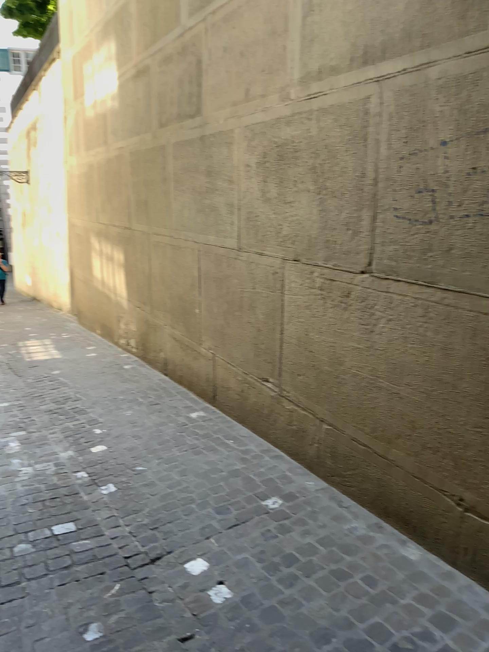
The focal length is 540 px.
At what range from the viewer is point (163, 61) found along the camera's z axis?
16.0 feet

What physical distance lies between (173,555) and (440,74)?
7.95 feet

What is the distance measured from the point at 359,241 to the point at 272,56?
4.46ft

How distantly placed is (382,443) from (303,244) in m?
1.20

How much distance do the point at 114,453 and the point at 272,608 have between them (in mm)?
1905

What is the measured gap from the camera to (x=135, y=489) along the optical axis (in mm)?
3260

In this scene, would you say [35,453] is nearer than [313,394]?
No

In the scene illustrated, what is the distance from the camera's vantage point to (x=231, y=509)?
2.96m

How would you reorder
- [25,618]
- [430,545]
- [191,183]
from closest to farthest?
[25,618] → [430,545] → [191,183]

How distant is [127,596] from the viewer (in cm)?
232

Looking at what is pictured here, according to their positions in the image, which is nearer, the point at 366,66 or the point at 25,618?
the point at 25,618

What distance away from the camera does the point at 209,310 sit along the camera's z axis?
4430 mm

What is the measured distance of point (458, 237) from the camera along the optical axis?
217 cm

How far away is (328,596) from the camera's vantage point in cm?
225

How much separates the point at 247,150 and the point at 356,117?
1.14 metres

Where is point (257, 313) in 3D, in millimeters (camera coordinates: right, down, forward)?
(81, -74, 3730)

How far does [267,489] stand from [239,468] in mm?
327

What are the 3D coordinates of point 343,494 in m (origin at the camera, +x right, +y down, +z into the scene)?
(0.55, 0.95, 3.04)

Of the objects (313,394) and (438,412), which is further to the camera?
(313,394)

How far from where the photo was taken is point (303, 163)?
306cm

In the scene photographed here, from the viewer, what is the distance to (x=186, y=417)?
437 centimetres

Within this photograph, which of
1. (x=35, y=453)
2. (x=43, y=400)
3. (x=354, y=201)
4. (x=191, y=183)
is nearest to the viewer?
(x=354, y=201)

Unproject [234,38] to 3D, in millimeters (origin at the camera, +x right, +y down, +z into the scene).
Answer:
(-75, -1918, 3639)
